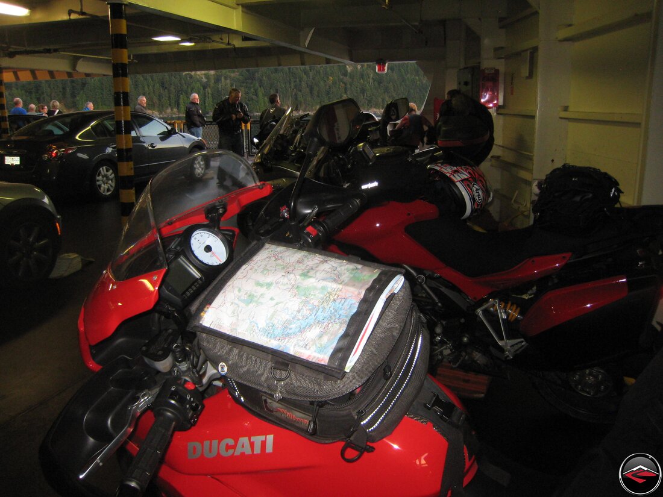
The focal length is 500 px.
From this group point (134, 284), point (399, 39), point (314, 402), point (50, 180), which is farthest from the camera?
point (399, 39)

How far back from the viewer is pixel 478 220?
222 inches

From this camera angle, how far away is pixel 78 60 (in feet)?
60.3

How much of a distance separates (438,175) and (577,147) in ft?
7.15

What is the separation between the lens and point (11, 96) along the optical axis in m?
20.8

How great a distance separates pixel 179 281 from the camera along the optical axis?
1.34 m

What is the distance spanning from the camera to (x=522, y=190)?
5.88m

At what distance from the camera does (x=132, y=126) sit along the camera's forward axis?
935 centimetres

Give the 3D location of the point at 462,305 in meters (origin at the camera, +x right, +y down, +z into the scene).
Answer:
(0.66, 0.29, 2.52)

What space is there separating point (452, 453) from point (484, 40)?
702 cm

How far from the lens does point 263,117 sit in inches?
336

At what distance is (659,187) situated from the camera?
3145 mm

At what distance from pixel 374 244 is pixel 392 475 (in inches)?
55.3

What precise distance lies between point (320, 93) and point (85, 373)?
464 inches

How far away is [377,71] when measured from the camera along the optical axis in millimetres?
16078

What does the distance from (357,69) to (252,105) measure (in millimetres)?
3720

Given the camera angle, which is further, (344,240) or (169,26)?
(169,26)

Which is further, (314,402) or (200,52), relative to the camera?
(200,52)

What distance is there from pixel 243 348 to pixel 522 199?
5452mm

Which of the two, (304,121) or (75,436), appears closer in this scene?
(75,436)

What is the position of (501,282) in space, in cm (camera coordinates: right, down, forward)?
(84, 17, 245)

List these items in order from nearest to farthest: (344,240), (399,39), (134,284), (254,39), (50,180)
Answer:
(134,284)
(344,240)
(50,180)
(254,39)
(399,39)

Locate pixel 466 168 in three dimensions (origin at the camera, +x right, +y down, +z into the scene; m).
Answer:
(0.85, -0.50, 3.14)
